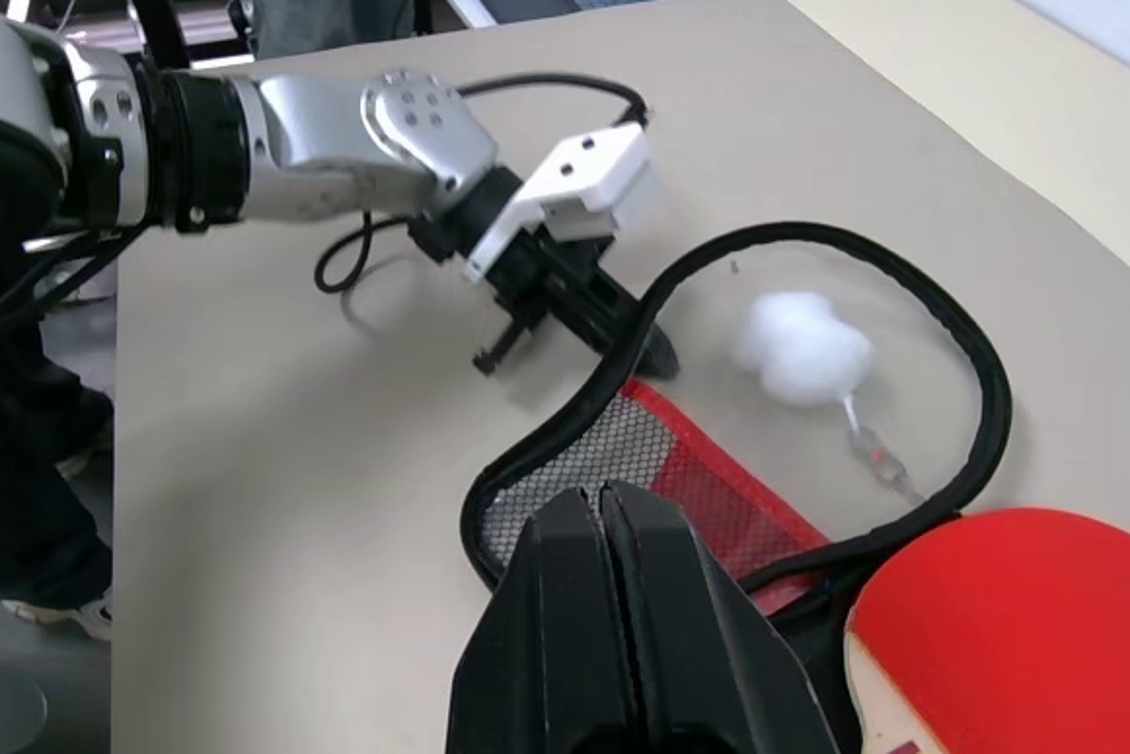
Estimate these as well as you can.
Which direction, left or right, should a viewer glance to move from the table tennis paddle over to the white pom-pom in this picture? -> Left
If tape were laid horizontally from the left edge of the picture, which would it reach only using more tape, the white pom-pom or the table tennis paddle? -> The table tennis paddle
